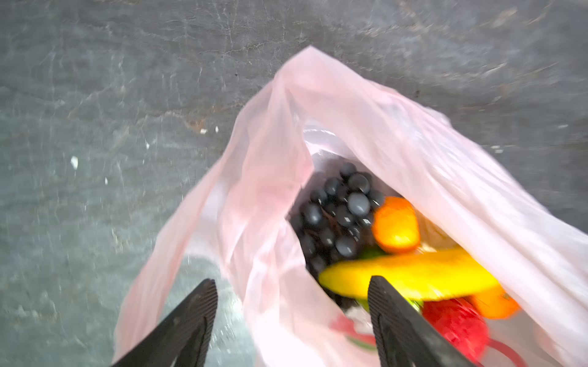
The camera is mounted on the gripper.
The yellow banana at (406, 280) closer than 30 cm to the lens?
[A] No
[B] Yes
B
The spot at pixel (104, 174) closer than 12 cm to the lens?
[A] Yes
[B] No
B
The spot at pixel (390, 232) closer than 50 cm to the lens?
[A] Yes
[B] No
A
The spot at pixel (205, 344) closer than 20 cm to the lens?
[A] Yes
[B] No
A
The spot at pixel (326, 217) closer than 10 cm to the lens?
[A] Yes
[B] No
B
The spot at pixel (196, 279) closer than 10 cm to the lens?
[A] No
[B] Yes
A
